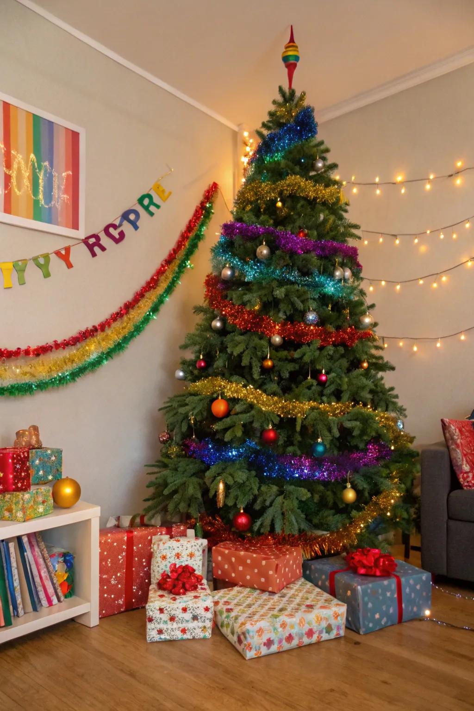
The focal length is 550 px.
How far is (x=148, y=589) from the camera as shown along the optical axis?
7.15ft

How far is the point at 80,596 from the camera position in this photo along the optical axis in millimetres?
2084

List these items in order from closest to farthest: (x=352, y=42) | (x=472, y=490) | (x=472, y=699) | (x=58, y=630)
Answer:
(x=472, y=699)
(x=58, y=630)
(x=472, y=490)
(x=352, y=42)

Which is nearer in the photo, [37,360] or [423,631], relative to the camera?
[423,631]

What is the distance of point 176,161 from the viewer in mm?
3320

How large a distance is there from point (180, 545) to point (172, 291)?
1.58 metres

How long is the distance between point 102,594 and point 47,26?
8.43 ft

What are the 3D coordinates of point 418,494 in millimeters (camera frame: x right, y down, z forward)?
(1005, 769, 3078)

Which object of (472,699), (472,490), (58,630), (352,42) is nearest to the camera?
(472,699)

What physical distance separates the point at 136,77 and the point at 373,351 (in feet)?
6.78

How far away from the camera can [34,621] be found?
1.88 metres

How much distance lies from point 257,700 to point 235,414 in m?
1.12

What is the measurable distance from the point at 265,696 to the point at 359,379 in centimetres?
132

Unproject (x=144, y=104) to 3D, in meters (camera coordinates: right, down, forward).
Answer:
(-0.52, -1.42, 3.14)

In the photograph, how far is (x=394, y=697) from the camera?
156cm

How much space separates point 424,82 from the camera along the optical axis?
3.26 m

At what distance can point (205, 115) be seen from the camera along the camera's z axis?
354 centimetres

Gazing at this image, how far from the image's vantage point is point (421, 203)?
10.8 feet

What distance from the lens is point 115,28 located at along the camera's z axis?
2.78 m

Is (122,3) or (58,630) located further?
(122,3)

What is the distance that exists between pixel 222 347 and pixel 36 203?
3.56 feet

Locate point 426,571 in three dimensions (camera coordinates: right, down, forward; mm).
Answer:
(731, 836, 2145)
